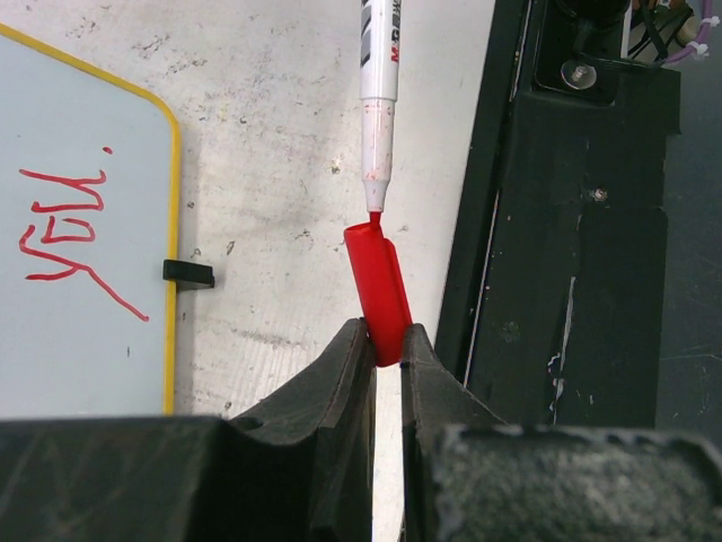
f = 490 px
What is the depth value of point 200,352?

0.340 m

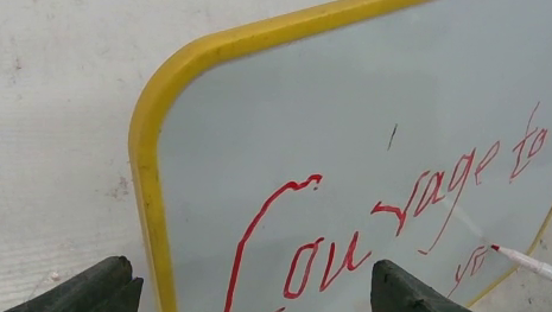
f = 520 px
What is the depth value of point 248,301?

0.195 m

